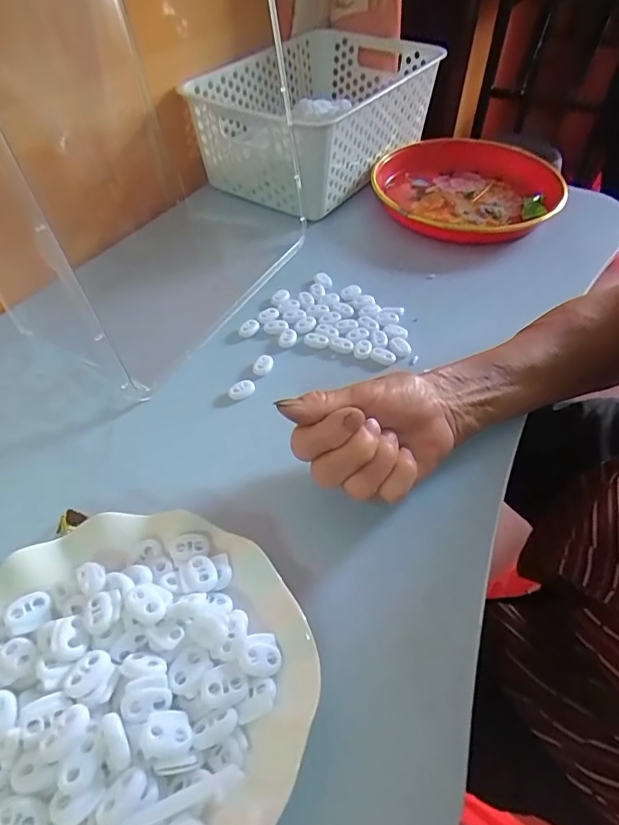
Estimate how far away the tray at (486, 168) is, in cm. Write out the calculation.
Edges: (373, 189), (567, 189)
Real size ~ 23.5 cm
Apparent size = 567 - 373 = 194 px
Focal length ~ 500 px
Distance = focal length * real size / apparent size = 500 * 23.5 / 194 = 60.6 cm
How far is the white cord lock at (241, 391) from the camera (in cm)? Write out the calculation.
Edges: (228, 397), (254, 384)
Real size ~ 2.3 cm
Apparent size = sqrt((254 - 228)**2 + (397 - 384)**2) = 29 px
Distance = focal length * real size / apparent size = 500 * 2.3 / 29 = 39.7 cm
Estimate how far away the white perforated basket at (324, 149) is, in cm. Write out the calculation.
Edges: (200, 153), (446, 54)
Real size ~ 33.9 cm
Apparent size = sqrt((446 - 200)**2 + (153 - 54)**2) = 265 px
Distance = focal length * real size / apparent size = 500 * 33.9 / 265 = 64.0 cm
